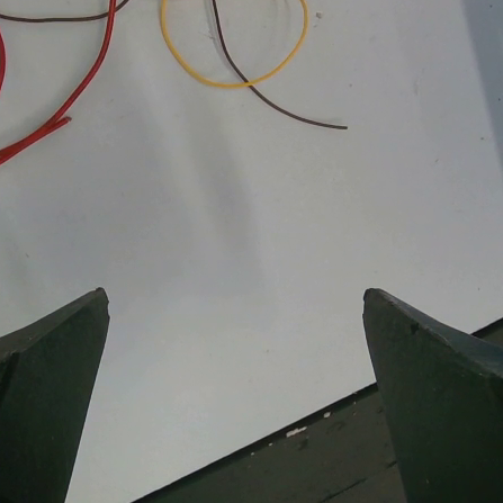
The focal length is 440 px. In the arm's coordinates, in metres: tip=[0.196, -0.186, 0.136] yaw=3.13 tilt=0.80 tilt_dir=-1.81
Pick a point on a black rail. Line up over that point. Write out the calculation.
Black rail: pixel (348, 456)
Where the gripper would land: (190, 252)
Gap right in the picture ≈ 0.111 m
Gap up in the picture ≈ -0.153 m
Picture right, in the arm's axes = (cos(yaw), sin(yaw)) = (cos(3.13), sin(3.13)) = (-1.000, 0.012)
Picture up, in the arm's axes = (-sin(yaw), cos(yaw)) = (-0.012, -1.000)
Move = gap right × picture right + gap up × picture up = 0.111 × (-1.000, 0.012) + (-0.153) × (-0.012, -1.000) = (-0.109, 0.154) m
Target = tip + move = (0.196, -0.186) + (-0.109, 0.154) = (0.087, -0.032) m
Length of the move = √((-0.109)² + 0.154²) = 0.189 m
Lined up before moving (within 0.02 m)? 0.189 ≥ 0.02, so no
